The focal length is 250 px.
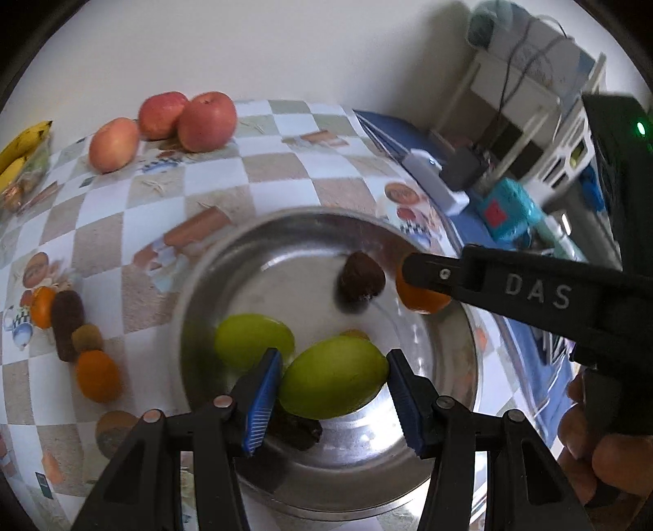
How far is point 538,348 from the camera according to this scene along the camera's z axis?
25.4cm

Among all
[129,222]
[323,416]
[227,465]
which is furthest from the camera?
[129,222]

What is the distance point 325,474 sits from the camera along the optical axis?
5.31 inches

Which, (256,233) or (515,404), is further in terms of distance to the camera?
(515,404)

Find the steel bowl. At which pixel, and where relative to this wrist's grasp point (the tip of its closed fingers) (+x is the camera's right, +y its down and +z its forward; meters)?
(204, 278), offset (-0.083, -0.040, 0.020)

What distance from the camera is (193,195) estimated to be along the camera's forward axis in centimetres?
20.4

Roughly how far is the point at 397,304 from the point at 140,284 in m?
0.221

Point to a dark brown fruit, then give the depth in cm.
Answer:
(361, 280), 19.0 cm

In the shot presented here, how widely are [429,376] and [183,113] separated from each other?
1.238ft

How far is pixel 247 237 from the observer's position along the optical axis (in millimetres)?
175

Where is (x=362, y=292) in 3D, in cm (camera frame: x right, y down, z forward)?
(2.4, 0.4, 19.2)

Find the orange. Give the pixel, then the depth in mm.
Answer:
(420,296), 137 mm

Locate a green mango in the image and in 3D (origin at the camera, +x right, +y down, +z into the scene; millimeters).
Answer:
(333, 378), at (1, 38, 101)

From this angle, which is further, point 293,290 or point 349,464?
point 293,290

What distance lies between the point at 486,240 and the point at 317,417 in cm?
34.6

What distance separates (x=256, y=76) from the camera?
0.972 ft

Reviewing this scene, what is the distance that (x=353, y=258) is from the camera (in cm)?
20.5

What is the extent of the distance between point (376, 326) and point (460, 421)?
142mm

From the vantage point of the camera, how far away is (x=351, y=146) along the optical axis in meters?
0.335

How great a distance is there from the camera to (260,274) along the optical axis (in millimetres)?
192

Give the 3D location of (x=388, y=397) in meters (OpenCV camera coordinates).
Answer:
(0.045, 0.086, 0.178)
